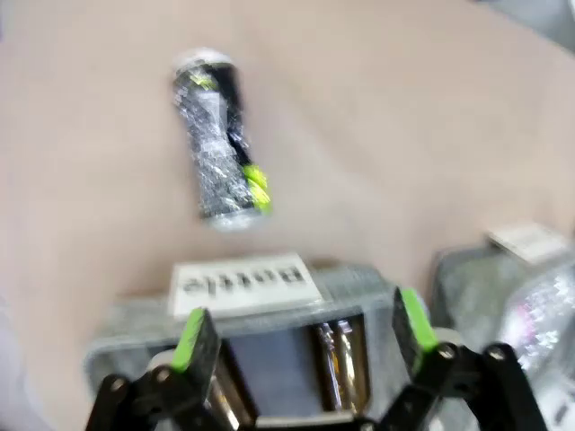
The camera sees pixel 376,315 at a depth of 306 millimetres.
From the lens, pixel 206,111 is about 233 millimetres away.
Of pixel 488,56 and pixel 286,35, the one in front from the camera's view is pixel 286,35.
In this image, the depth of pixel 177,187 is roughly 273 millimetres.
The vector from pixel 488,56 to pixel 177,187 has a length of 438 millimetres.
